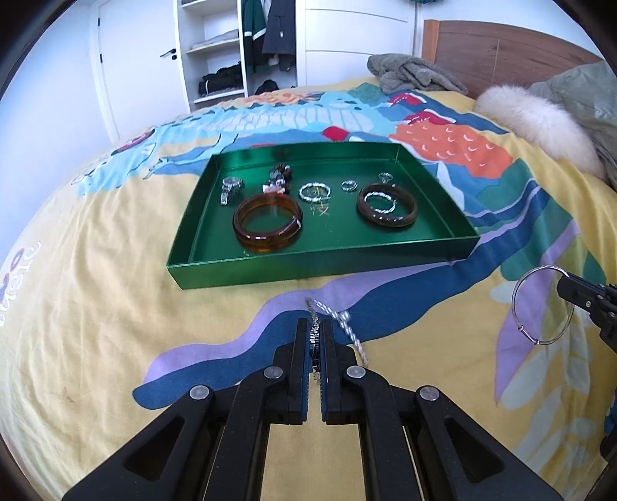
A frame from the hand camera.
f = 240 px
- Tell me: the spot at pixel column 416, row 260 or the spot at pixel column 494, row 158, which is nearer the camera?
- the spot at pixel column 416, row 260
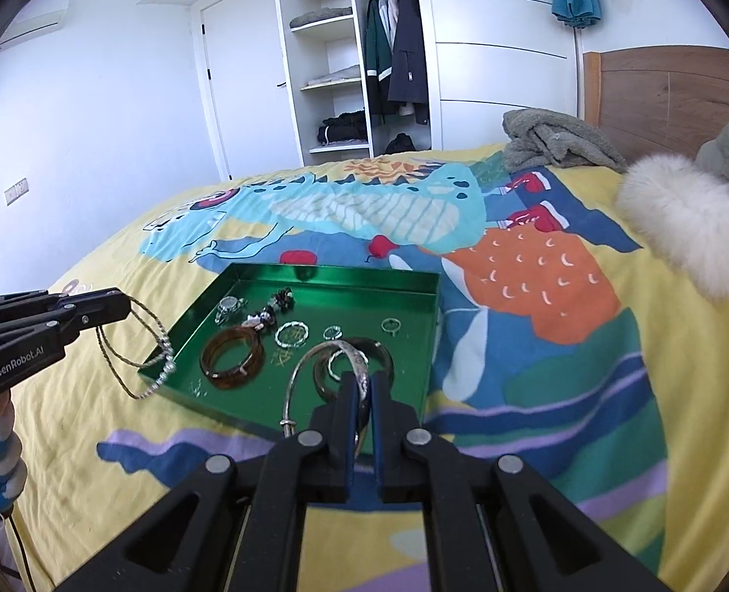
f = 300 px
- Tell me: the spot at pixel column 156, row 137 or the spot at pixel column 502, row 444, which is nearer the camera?
- the spot at pixel column 502, row 444
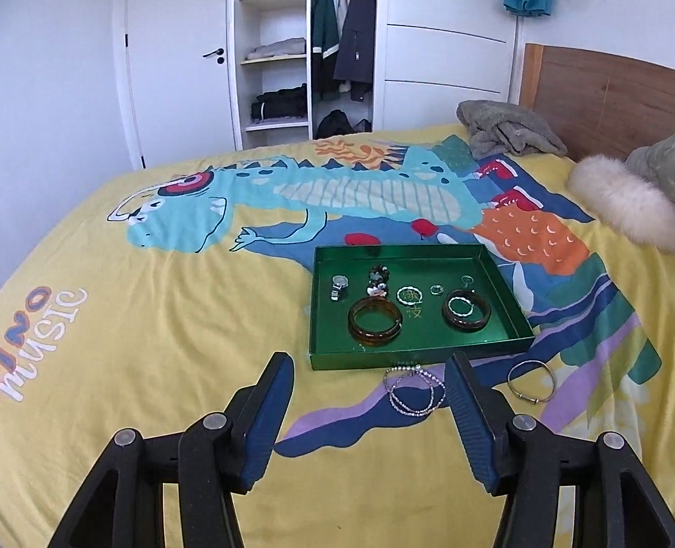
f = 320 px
- Tell me: the spot at pixel column 118, row 215 or the spot at pixel column 294, row 531, which is nearer the camera?
- the spot at pixel column 294, row 531
